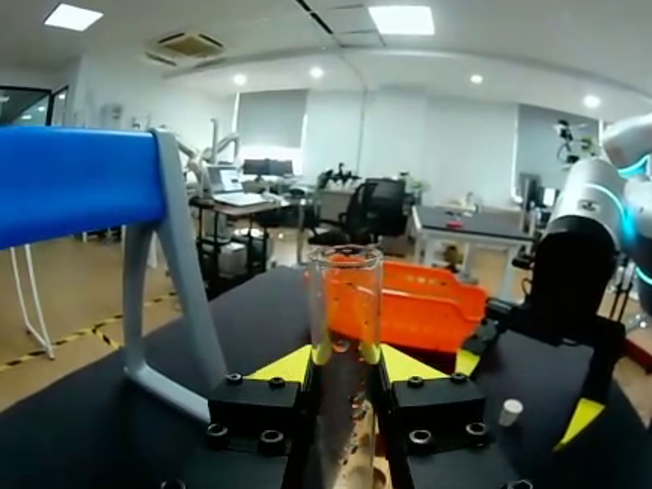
<question>Quick one: point (x=327, y=57) nearer the lens than the tube at pixel (x=344, y=297)? True or false?</question>
<answer>False</answer>
<question>What's the camera depth reading for point (x=562, y=229), in m? Answer in a sentence.</question>
<answer>The depth is 0.193 meters.</answer>
<question>Depth estimate for point (x=128, y=432), please. (Unit: m) Tell me briefly.</question>
<answer>0.227 meters or so.</answer>
<question>What's the distance to point (x=544, y=470) from the camera position, in m? Answer in a sentence.</question>
<answer>Its depth is about 0.195 meters.</answer>
<question>Where along the depth axis is point (x=291, y=282), counting from the camera, in m? Answer in a sentence.</question>
<answer>It's 0.687 meters away.</answer>
<question>i need the depth for point (x=517, y=220)
(Unit: m) Tell me briefly.</question>
<answer>4.355 meters from the camera.</answer>
<question>I want to know how far point (x=557, y=74) is from the camera. (Unit: m) Tell me briefly.</question>
<answer>Around 2.633 meters.</answer>
